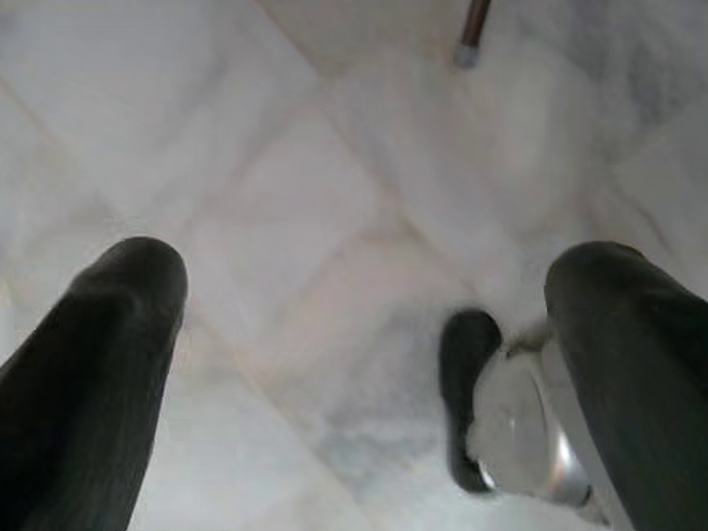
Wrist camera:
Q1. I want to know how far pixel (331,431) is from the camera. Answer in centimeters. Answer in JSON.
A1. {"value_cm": 62.2}

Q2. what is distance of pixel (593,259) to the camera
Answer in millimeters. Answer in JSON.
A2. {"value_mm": 94}

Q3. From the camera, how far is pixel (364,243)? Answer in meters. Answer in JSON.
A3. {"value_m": 0.623}

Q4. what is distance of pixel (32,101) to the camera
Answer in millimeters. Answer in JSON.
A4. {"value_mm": 630}

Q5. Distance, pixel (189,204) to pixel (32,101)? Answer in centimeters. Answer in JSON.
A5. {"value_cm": 22.4}

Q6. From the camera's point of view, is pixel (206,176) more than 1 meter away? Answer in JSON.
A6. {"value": false}

